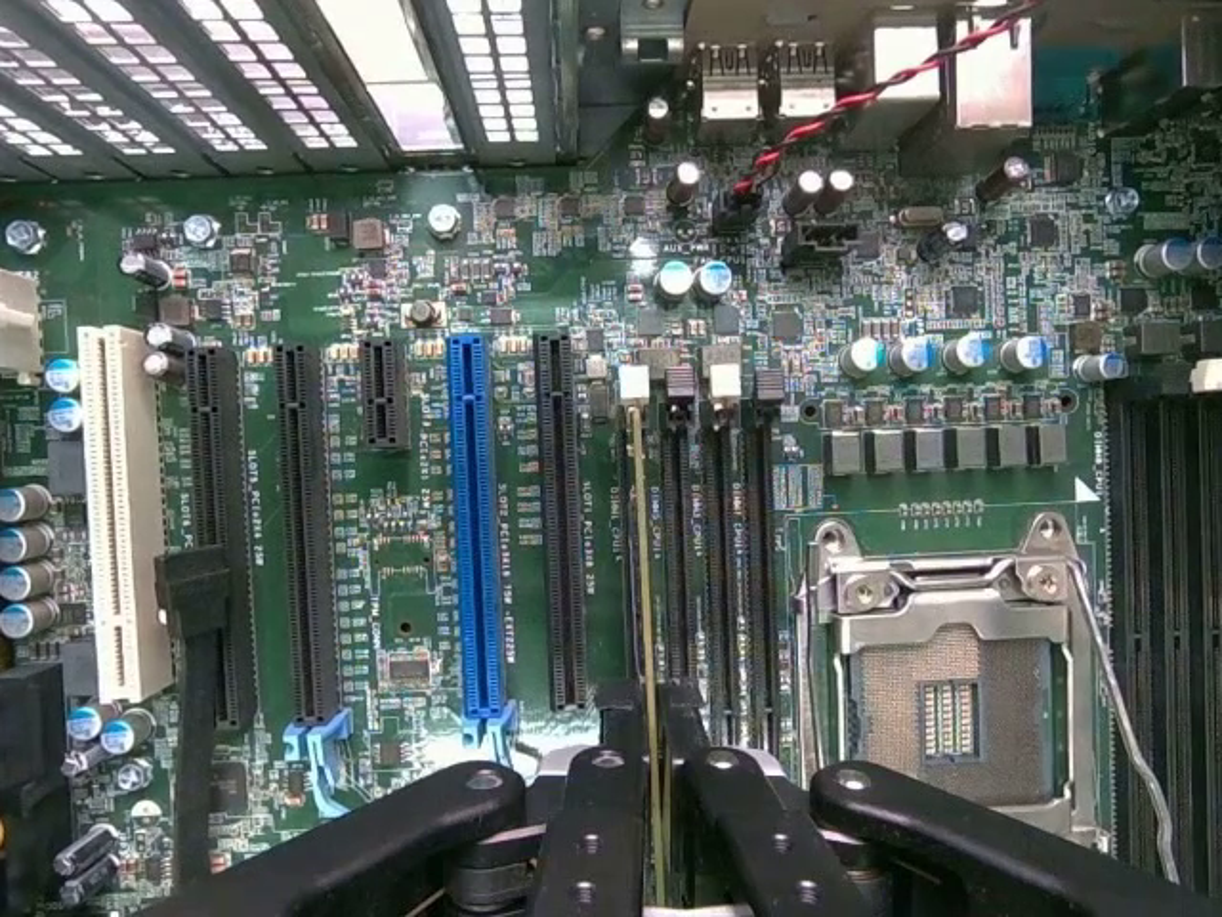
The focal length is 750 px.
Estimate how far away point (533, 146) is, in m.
0.175
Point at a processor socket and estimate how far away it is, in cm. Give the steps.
Position in the image: (946, 698)
Edge pixels: (814, 687), (1093, 677)
Span in pixels = √((1093 - 814)² + (687 - 677)²) = 279 px
Physical span ≈ 7.2 cm
Distance from the camera = focal length × physical span / span in pixels = 750 × 7.2 / 279 = 19.4 cm
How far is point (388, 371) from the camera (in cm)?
17.6
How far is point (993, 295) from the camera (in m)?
0.190
